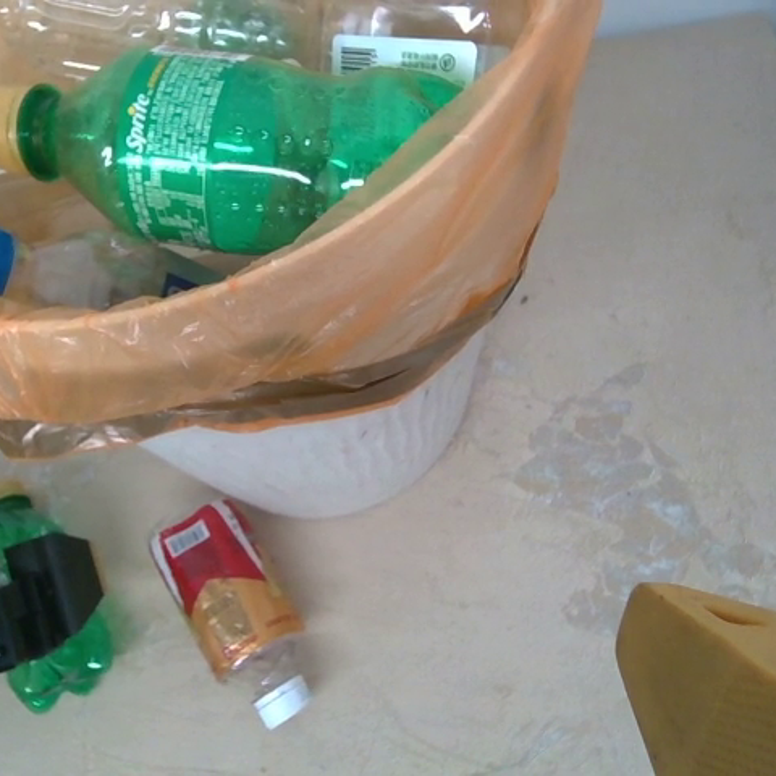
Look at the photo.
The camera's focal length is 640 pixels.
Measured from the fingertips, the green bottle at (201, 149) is 14 cm away.
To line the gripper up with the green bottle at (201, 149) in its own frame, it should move 3 cm to the left and 5 cm up.
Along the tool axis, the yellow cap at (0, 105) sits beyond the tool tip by 16 cm.
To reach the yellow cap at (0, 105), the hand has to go left.
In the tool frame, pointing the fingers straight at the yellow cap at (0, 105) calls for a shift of 10 cm to the left and 6 cm up.
